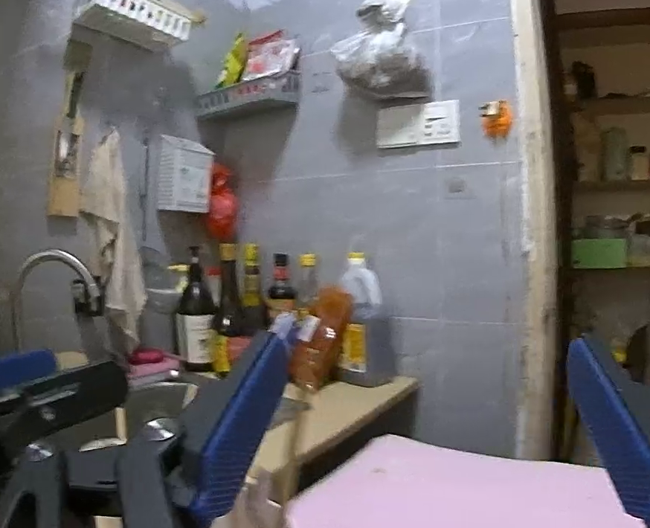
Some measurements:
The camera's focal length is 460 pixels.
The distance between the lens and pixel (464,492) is 43.4cm.
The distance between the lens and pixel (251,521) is 19.6cm.
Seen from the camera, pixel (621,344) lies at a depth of 170.8cm.
